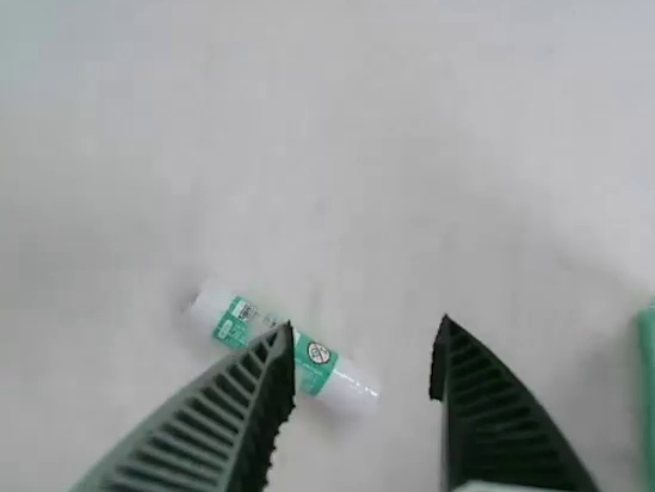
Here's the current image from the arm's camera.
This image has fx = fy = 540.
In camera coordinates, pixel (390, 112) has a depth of 0.267 meters.
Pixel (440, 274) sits 0.252 meters from the camera.
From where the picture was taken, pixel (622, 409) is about 0.249 meters away.
